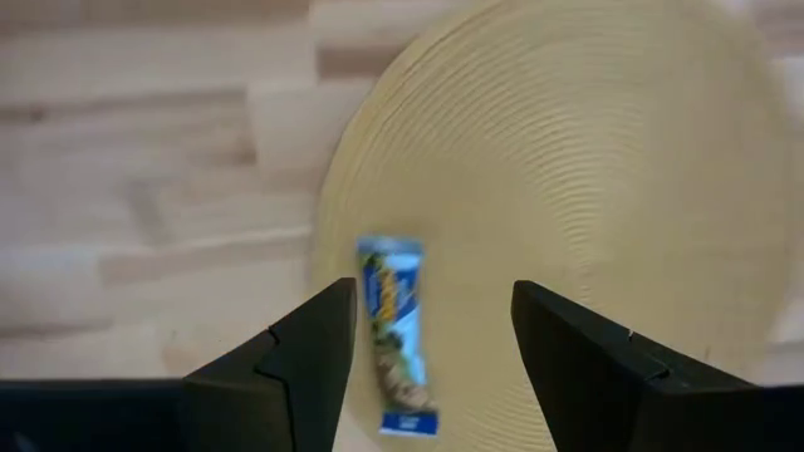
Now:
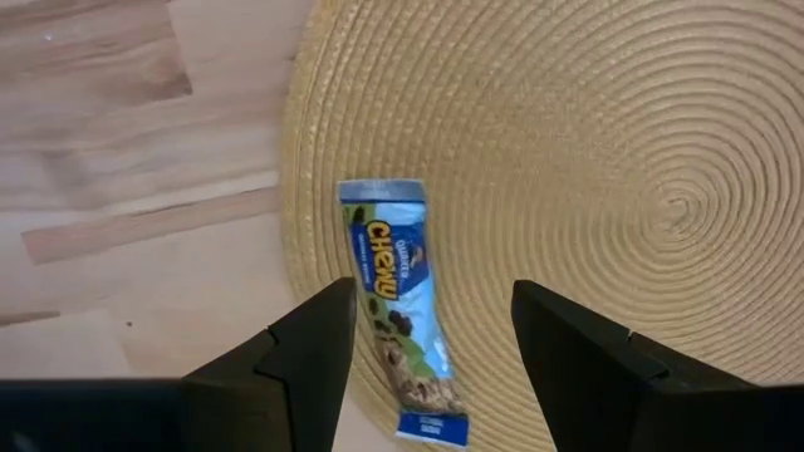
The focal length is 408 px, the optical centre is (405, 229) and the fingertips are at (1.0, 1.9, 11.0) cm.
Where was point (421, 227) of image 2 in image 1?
[416, 273]
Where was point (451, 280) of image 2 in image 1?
[432, 311]
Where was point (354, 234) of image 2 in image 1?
[367, 274]
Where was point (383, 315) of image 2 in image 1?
[383, 335]
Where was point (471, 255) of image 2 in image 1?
[449, 294]
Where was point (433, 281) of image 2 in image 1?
[421, 310]
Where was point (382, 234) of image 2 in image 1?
[388, 276]
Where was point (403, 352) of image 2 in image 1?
[395, 362]
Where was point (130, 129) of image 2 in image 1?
[204, 186]
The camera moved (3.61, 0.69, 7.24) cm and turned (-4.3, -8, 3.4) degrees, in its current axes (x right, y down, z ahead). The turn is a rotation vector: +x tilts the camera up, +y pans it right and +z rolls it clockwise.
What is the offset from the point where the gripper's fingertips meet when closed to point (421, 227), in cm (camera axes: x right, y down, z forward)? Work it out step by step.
In image 1: (416, 273)
Lens distortion: small
Without the rotation = (416, 273) rotated by (4.3, 8, -3.4) degrees = (475, 240)
Disparity in x = 475 - 421 = 54 px
Pixels from centre = 475 - 405 = 70 px
Depth = (focal length × move right - pixels from centre × move ahead) / disparity = (408 × 3.61 - 70 × 7.24) / 54 = (1472.88 - 506.8) / 54 = 966.08 / 54 = 17.9 cm
Right of the camera = (x - centre x) × depth / focal length = (421 - 405) × 17.9 / 408 = 0.7 cm
Down from the camera = (y - centre y) × depth / focal length = (227 - 229) × 17.9 / 408 = -0.1 cm
From the fingertips = (right, down, depth) - fingertips = (0.7, -0.1, 17.9) - (1.0, 1.9, 11.0) = (-0.3, -2.0, 6.9) cm
Between the fingers? no
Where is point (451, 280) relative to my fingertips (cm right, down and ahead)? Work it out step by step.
In image 1: (432, 311)
Lens distortion: small
Without the rotation = (432, 311) rotated by (4.3, 8, -3.4) degrees = (493, 277)
Disparity in x = 493 - 451 = 42 px
Pixels from centre = 493 - 405 = 88 px
Depth = (focal length × move right - pixels from centre × move ahead) / disparity = (408 × 3.61 - 88 × 7.24) / 42 = (1472.88 - 637.12) / 42 = 835.76 / 42 = 19.9 cm
Right of the camera = (x - centre x) × depth / focal length = (451 - 405) × 19.9 / 408 = 2.2 cm
Down from the camera = (y - centre y) × depth / focal length = (280 - 229) × 19.9 / 408 = 2.5 cm
From the fingertips = (right, down, depth) - fingertips = (2.2, 2.5, 19.9) - (1.0, 1.9, 11.0) = (1.2, 0.6, 8.9) cm
Between the fingers? no
